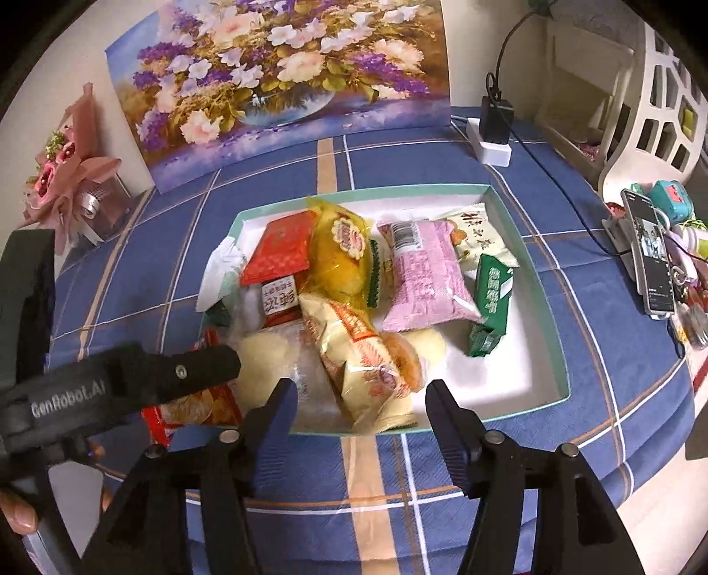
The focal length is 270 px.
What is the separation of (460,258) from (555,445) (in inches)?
6.74

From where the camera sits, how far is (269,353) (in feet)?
0.581

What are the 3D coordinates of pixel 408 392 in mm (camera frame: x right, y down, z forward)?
(32, 53, 167)

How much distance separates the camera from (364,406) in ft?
0.470

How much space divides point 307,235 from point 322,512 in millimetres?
226

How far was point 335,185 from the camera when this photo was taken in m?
0.317

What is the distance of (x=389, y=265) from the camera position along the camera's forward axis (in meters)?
0.218

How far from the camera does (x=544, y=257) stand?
225 mm

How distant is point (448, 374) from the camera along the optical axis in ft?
0.594

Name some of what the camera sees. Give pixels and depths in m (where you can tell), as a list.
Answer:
- blue plaid desk [575, 309]: 0.194 m
- mint-rimmed box [537, 350]: 0.176 m
- flower painting [283, 75]
- cream-and-orange packet [367, 362]: 0.153 m

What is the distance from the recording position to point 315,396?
0.584 ft

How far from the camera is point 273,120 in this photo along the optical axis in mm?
364

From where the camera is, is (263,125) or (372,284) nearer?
(372,284)

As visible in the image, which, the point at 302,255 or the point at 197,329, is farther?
the point at 197,329

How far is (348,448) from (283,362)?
0.077m

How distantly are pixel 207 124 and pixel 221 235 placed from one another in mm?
255

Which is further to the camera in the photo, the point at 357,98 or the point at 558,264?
the point at 357,98

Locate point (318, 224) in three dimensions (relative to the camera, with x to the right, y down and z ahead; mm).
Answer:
(-33, -70, 212)
